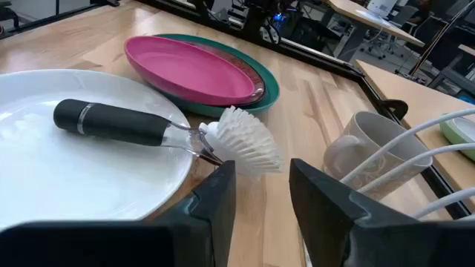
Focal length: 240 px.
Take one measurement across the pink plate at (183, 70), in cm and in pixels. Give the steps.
Actual size ≈ 18.9 cm
Opposite edges: (124, 47), (251, 97)
Size in the image = √((251 - 124)² + (97 - 47)²) = 136 px
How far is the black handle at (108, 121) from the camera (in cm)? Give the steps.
Actual size ≈ 11.1 cm
Opposite edges: (54, 112), (164, 131)
Size in the image = √((164 - 54)² + (131 - 112)²) = 112 px
Depth = focal length · actual size / size in the image = 240 · 11.1 / 112 = 23.8 cm
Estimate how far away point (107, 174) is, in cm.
23.5
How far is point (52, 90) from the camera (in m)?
0.284
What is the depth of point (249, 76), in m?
0.405
